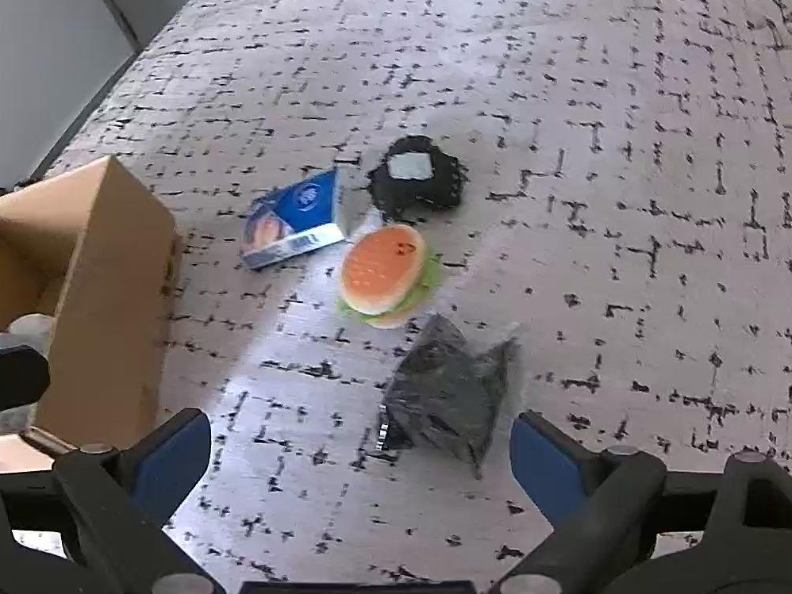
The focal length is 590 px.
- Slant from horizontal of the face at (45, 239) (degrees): 90
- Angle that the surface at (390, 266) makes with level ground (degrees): 4
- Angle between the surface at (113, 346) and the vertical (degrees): 1
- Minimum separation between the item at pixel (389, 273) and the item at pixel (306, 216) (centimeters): 4
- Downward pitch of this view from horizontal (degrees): 53
